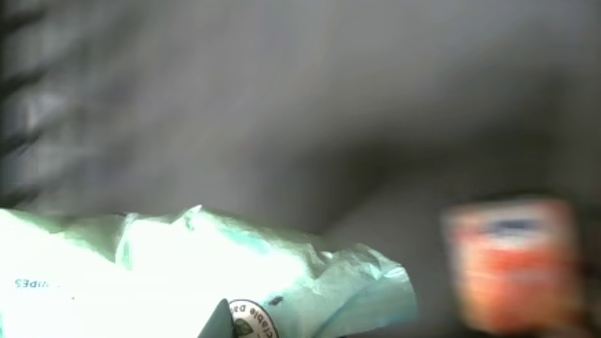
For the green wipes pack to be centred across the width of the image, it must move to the right.
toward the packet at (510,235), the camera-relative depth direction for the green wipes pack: farther
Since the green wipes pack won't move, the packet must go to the left in the image to meet it.
